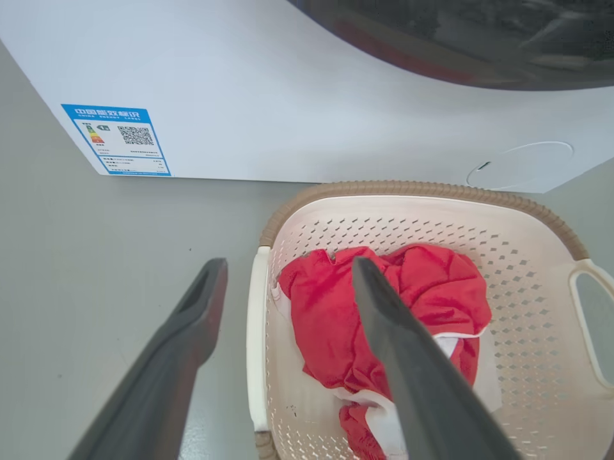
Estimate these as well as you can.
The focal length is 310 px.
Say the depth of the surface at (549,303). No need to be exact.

Its depth is about 33 centimeters.

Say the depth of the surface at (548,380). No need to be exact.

Its depth is about 32 centimeters.

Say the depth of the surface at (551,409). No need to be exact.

Its depth is about 30 centimeters.

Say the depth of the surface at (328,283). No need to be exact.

Its depth is about 36 centimeters.

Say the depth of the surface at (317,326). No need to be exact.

Its depth is about 34 centimeters.

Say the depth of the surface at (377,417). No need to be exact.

Its depth is about 27 centimeters.

